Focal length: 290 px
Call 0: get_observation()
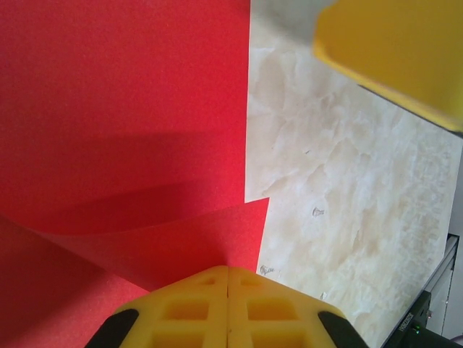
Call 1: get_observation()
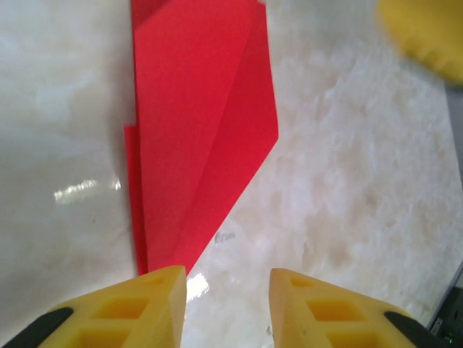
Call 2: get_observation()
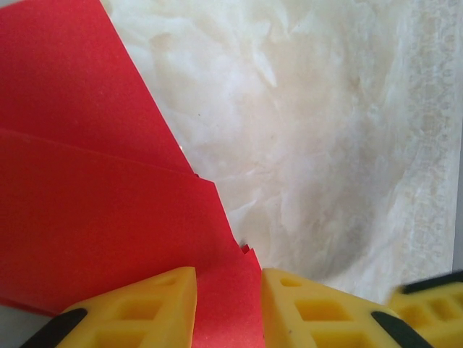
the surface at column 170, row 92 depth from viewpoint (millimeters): 87
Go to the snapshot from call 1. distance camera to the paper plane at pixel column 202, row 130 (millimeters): 157
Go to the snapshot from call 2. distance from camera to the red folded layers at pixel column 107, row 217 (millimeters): 72
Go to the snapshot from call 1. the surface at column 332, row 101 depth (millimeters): 234
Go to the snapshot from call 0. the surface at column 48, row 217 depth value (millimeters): 81
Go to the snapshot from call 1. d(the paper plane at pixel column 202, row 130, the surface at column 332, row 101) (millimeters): 132
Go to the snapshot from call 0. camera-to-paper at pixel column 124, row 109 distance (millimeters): 91
